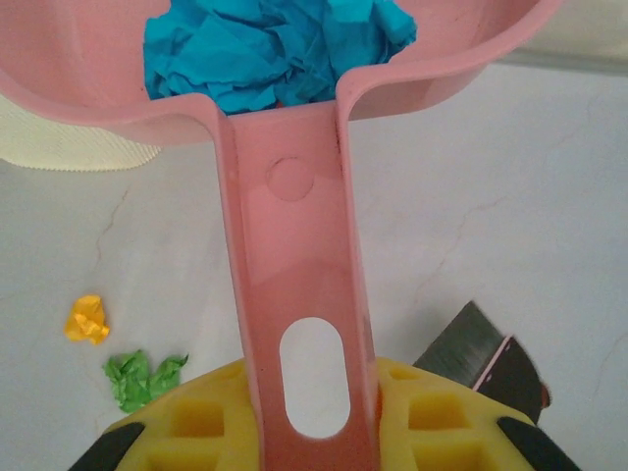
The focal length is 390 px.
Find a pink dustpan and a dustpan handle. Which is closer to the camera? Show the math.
Pink dustpan: at (71, 53), depth ~ 10.7 cm
Dustpan handle: at (285, 181), depth ~ 8.0 cm
Depths: 8.0 < 10.7
Closer to the camera: dustpan handle
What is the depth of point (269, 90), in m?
0.106
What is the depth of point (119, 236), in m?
0.432
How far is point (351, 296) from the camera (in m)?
0.077
